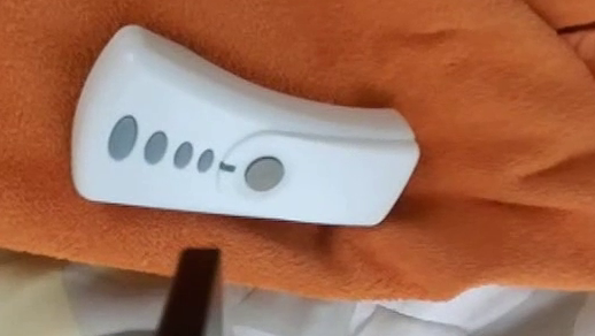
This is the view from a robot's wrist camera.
Say how far the white remote control @ (246, 140) is from the point at (145, 25).
My estimate is 5.2 centimetres.
Taking 70 centimetres as the threshold, is the white remote control @ (246, 140) beyond it from the camera?
no
Compute the depth of the point at (85, 295) in camera coordinates.
33.5 centimetres or so.
What's nearer the camera in this picture, the point at (145, 25) or the point at (399, 201)?
The point at (145, 25), by the look of it.
